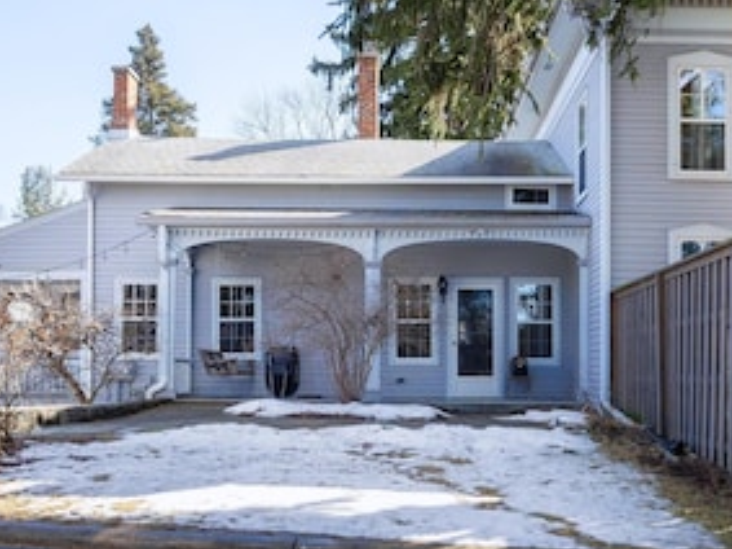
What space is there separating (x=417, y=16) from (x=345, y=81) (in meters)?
23.0

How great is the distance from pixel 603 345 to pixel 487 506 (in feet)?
22.1

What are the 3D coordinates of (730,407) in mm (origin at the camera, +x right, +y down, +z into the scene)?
(2803, 1024, 6720)

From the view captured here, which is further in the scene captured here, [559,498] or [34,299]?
[34,299]

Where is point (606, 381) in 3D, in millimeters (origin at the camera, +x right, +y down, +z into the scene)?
(3262, 1451, 12010)

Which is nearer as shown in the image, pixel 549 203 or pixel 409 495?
pixel 409 495

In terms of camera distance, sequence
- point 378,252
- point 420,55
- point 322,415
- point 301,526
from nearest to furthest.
point 301,526
point 420,55
point 322,415
point 378,252

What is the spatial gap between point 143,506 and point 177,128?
116 ft

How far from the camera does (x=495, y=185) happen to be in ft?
50.7

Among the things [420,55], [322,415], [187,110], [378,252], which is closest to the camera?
[420,55]

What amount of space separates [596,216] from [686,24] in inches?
117

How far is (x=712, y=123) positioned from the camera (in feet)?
39.7

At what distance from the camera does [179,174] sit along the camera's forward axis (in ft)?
52.7

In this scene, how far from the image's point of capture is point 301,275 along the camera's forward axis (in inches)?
621

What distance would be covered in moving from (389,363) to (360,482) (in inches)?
332

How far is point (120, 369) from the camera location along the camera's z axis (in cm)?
1562

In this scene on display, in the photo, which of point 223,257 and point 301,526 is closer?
point 301,526

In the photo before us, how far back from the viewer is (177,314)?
597 inches

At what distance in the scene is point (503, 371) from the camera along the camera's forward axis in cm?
1496

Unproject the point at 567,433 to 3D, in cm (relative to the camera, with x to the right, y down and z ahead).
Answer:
(228, 179, 1003)

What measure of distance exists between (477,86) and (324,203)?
790cm

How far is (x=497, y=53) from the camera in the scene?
27.2 ft

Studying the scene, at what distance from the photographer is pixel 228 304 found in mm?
16040
